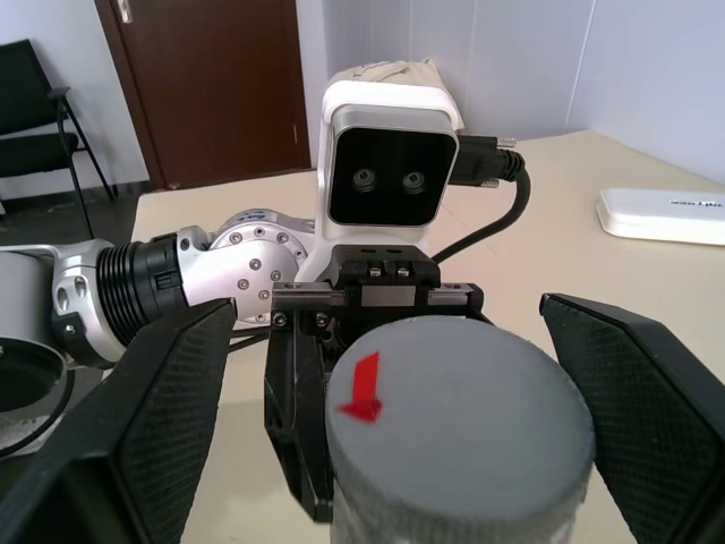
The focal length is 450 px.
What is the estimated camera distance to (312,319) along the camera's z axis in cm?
14.2

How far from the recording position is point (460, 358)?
0.088 metres

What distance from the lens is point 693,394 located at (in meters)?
0.060

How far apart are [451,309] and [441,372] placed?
0.071m

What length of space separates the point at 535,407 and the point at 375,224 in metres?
0.096

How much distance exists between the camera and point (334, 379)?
84mm

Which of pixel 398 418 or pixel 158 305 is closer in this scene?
pixel 398 418

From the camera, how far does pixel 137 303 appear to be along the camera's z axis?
23.0 cm

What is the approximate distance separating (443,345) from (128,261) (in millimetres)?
197

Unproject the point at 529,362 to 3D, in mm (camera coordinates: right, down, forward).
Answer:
(35, 18, 90)

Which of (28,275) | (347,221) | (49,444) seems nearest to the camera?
(49,444)

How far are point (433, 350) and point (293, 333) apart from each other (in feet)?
0.189

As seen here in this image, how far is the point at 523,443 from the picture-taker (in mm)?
75

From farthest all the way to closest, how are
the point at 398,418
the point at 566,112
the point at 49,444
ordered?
the point at 566,112, the point at 398,418, the point at 49,444

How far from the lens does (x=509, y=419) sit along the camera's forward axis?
7.8 cm

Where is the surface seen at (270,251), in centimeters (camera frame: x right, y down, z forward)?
(-4.5, -1.2, 23.5)

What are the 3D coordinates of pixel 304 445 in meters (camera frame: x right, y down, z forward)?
(-0.011, 0.036, 0.093)

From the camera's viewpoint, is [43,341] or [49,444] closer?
[49,444]

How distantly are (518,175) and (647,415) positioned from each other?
0.398 feet

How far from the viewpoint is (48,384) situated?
0.770 feet

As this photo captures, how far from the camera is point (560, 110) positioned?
841 mm

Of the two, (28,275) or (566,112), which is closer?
(28,275)

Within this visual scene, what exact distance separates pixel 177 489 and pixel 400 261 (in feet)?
0.335
